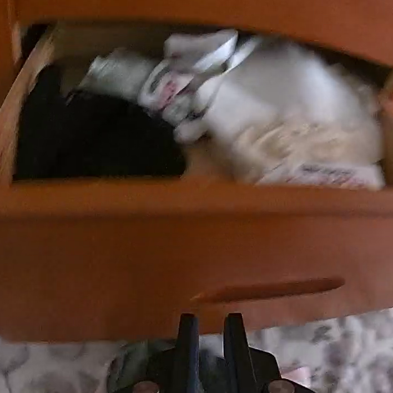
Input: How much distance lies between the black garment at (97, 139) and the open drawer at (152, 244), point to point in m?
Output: 0.148 metres
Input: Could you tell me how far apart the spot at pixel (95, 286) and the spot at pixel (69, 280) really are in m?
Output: 0.014 metres
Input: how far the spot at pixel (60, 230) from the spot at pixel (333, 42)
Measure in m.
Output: 0.289 metres
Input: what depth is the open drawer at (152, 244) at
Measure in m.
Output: 0.138 metres
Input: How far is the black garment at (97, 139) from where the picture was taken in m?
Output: 0.256 metres
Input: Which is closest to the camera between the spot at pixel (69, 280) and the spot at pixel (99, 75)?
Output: The spot at pixel (69, 280)
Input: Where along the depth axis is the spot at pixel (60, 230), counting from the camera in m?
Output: 0.122 metres
